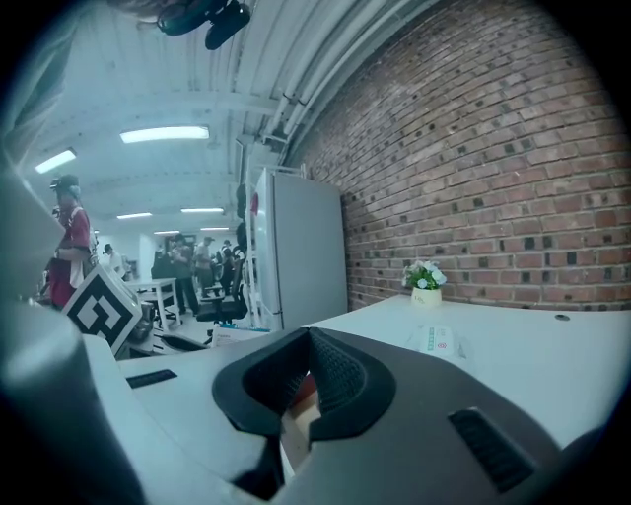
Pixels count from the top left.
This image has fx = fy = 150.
Estimate depth: the point at <217, 202>. Around 3.468 metres.
Based on this photo, what's the distance between the point at <186, 227> and the point at <375, 138>? 4.262 metres
At what distance from the camera does the point at <186, 227> appear? Approximately 3.044 metres.
Could you estimate how far the point at <439, 264> is from the camera? The point at <439, 264> sits about 0.553 metres away.
depth check: the point at <375, 138> beyond the point at <338, 125>? Return a boolean. False
Depth reading at the point at <331, 215>? Estimated at 0.985 metres.
Give the depth of the point at <316, 306> relative to the camera. It's 0.907 metres away.
